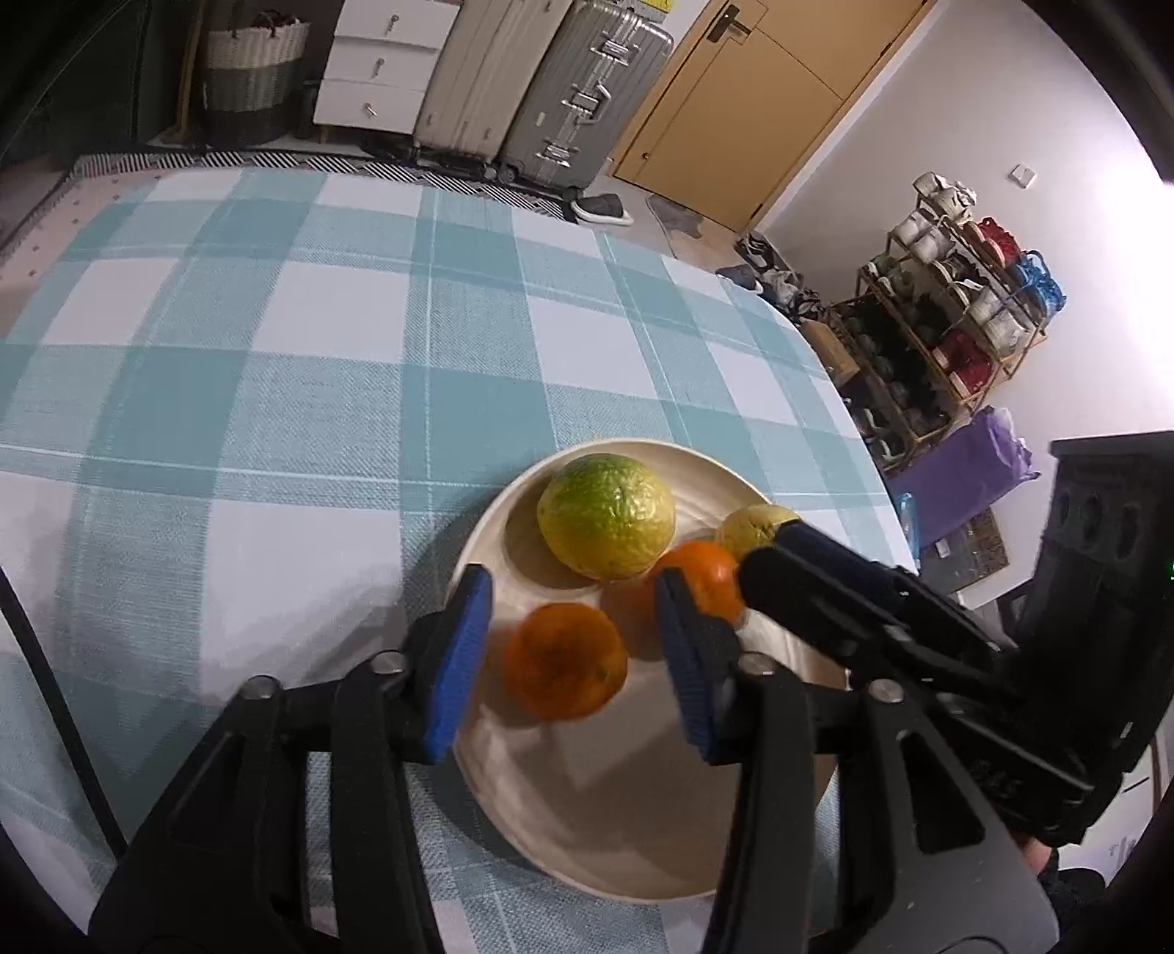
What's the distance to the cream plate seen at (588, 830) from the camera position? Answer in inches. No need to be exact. 5in.
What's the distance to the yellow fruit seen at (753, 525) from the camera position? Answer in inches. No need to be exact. 8in.
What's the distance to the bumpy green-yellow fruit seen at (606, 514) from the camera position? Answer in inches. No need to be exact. 7in.
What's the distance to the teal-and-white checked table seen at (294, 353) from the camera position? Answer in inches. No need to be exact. 8in.
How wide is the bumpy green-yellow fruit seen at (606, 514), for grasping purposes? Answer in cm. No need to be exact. 5cm.
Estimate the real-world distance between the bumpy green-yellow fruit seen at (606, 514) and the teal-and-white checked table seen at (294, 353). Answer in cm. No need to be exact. 18cm.
